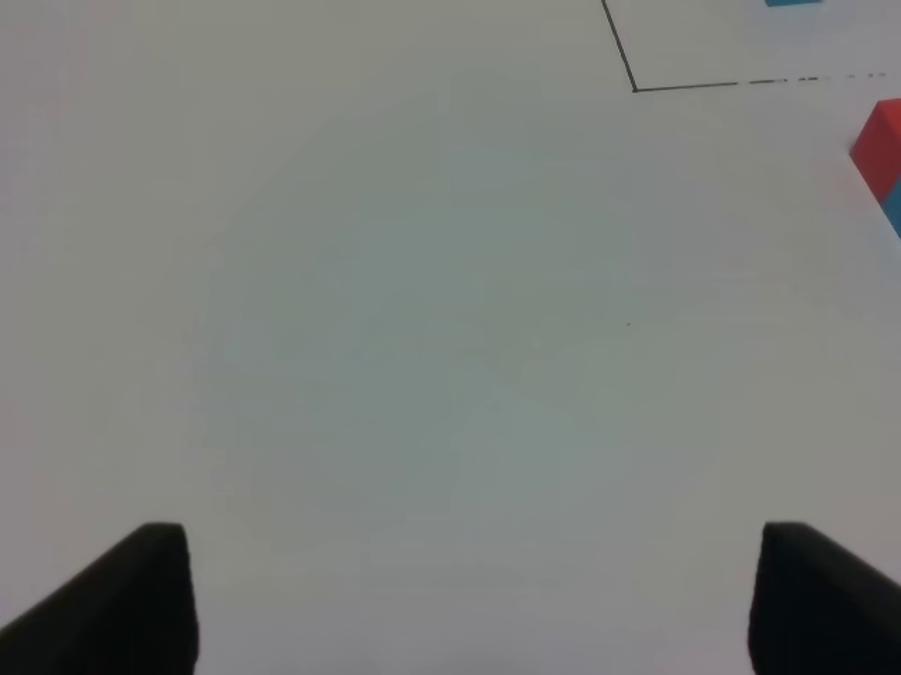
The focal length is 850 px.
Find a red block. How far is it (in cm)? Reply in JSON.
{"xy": [877, 148], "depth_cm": 45.5}
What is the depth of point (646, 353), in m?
0.394
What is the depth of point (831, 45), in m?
0.538
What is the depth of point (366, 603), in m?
0.320
